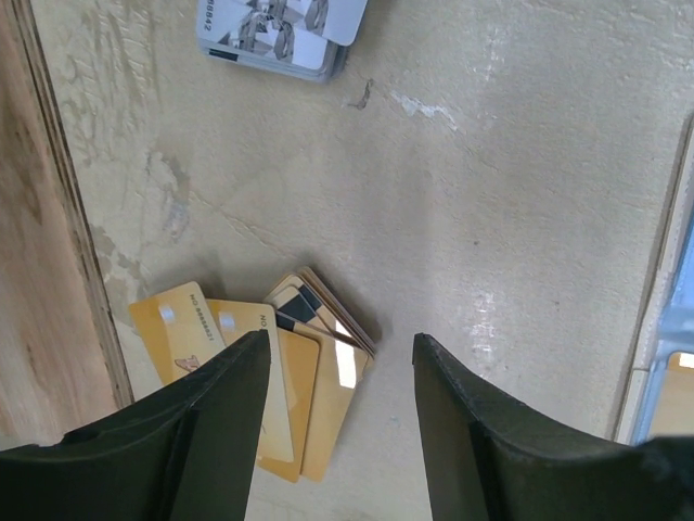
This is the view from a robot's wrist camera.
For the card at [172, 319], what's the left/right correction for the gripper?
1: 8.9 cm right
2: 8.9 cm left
2

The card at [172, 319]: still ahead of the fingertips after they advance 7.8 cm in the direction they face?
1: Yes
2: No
2

